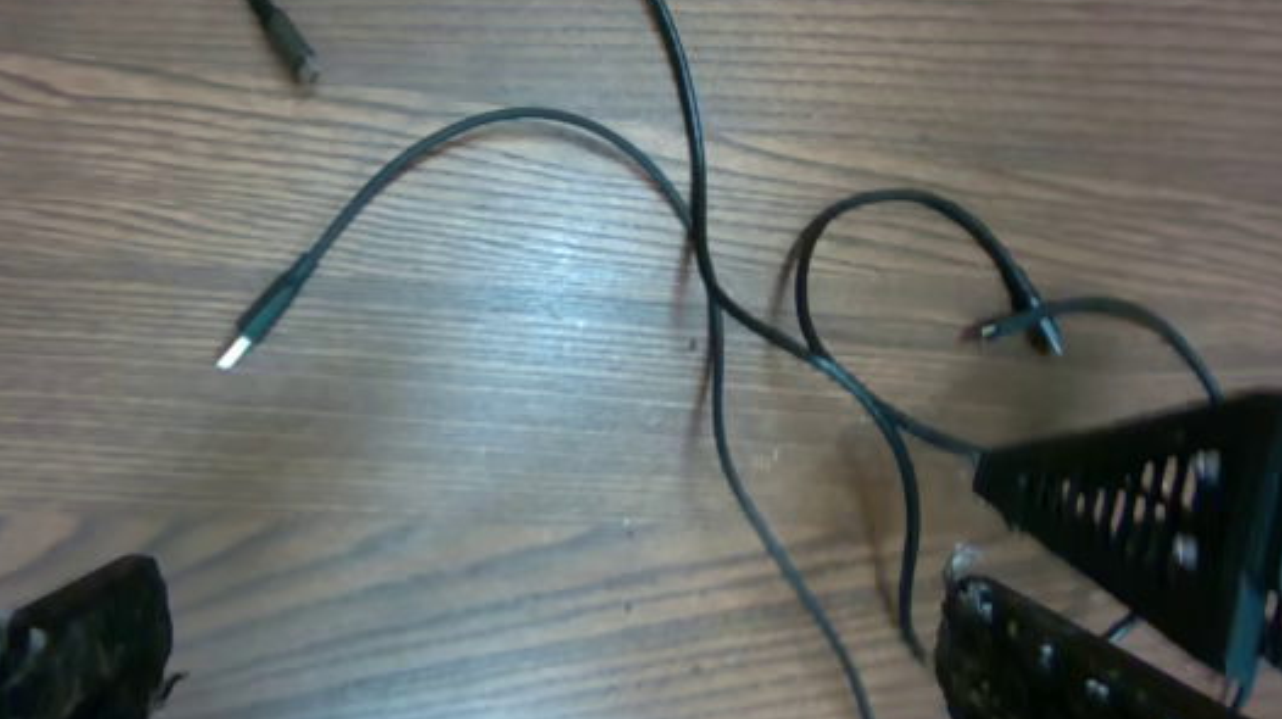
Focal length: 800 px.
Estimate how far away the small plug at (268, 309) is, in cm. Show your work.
Physical size ≈ 4.3 cm
Edges: (218, 367), (296, 277)
Size in the image = √((296 − 218)² + (367 − 277)²) = 119 px
Depth = focal length × physical size ÷ size in the image = 800 × 4.3 ÷ 119 = 28.9 cm
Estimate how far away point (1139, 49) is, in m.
0.38
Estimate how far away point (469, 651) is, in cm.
29.9
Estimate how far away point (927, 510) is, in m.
0.34
